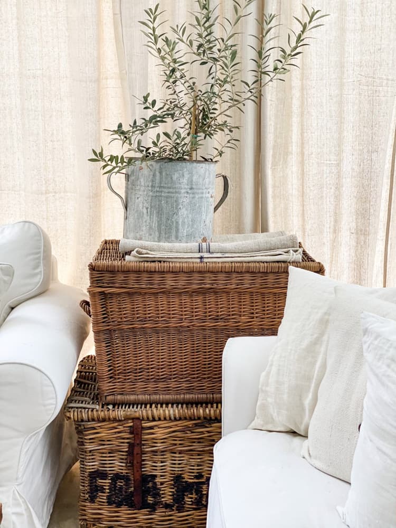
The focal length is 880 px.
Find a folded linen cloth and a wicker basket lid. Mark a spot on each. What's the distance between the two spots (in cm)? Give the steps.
Folded linen cloth: pixel (216, 246), depth ≈ 258.7 cm
Wicker basket lid: pixel (107, 412), depth ≈ 257.9 cm
Offset in the image plane ≈ 58.2 cm
Depth offset = 258.7 - 257.9 = 0.8 cm
Straight-line distance = sqrt(offset in the image plane^2 + depth offset^2) = sqrt(58.2^2 + 0.8^2) = 58.2 cm
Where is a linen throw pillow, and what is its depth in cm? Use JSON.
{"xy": [297, 355], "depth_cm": 228.9}
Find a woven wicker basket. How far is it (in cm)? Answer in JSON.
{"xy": [178, 322], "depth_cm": 259.1}
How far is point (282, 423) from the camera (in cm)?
229.9
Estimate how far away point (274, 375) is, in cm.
231.7
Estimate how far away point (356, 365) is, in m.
2.131
